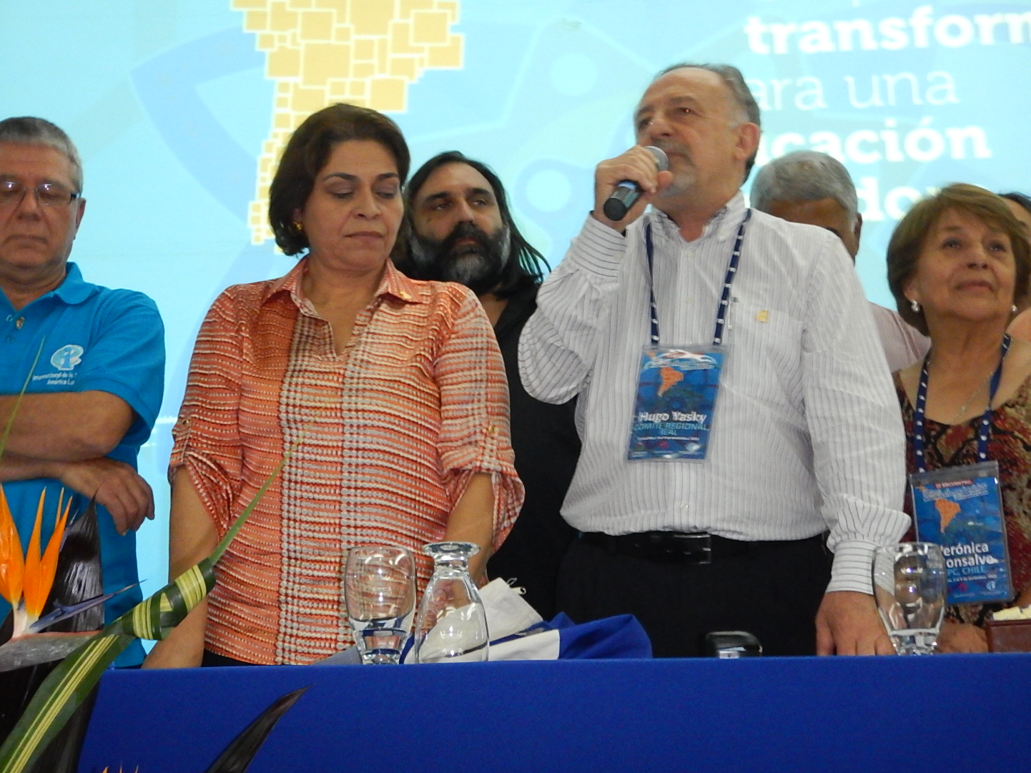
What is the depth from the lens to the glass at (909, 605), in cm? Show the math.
Opposite edges: (909, 542), (912, 654)
Physical size across the view ≈ 12.6 cm
Size in the image = √((912 - 909)² + (654 - 542)²) = 112 px
Focal length ≈ 1720 px
Depth = focal length × physical size / size in the image = 1720 × 12.6 / 112 = 193.5 cm
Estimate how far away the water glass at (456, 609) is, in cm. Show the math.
Opposite edges: (452, 541), (451, 662)
Physical size across the view ≈ 13.7 cm
Size in the image = √((452 - 451)² + (662 - 541)²) = 121 px
Depth = focal length × physical size / size in the image = 1720 × 13.7 / 121 = 194.7 cm
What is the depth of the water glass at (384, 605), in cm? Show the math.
Opposite edges: (379, 545), (379, 664)
Physical size across the view ≈ 13.6 cm
Size in the image = 664 - 545 = 119 px
Depth = focal length × physical size / size in the image = 1720 × 13.6 / 119 = 196.6 cm
